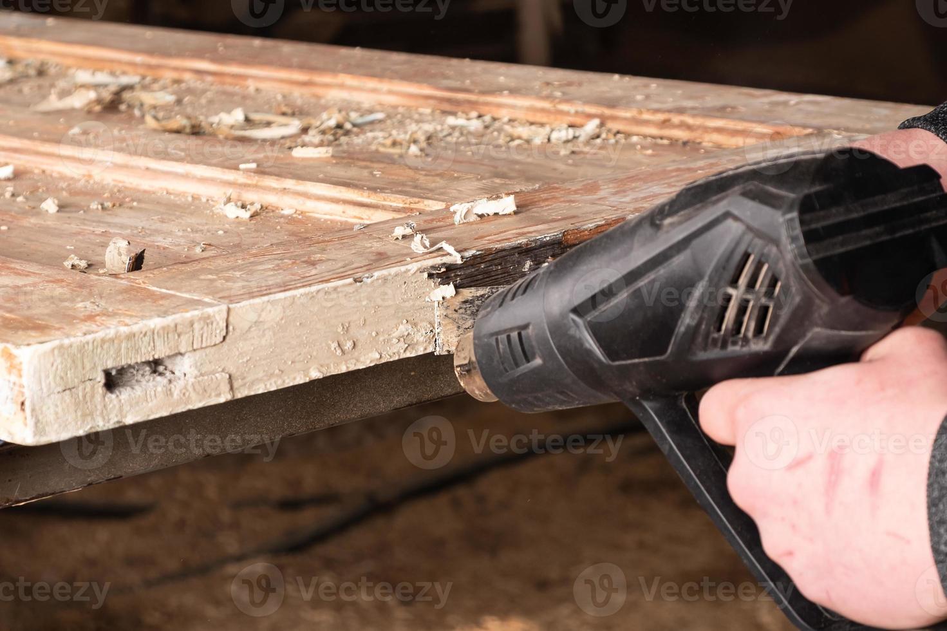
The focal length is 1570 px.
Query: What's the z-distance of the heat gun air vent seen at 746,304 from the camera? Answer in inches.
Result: It's roughly 27.2 inches from the lens.
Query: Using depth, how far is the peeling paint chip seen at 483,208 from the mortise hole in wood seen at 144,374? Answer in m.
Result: They're about 0.236 metres apart.
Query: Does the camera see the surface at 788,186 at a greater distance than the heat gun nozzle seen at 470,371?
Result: no
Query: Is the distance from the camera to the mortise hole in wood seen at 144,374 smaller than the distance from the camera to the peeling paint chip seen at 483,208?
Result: yes
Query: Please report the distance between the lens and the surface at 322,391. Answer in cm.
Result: It's roughly 87.0 centimetres from the lens.
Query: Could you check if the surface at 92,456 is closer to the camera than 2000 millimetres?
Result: yes
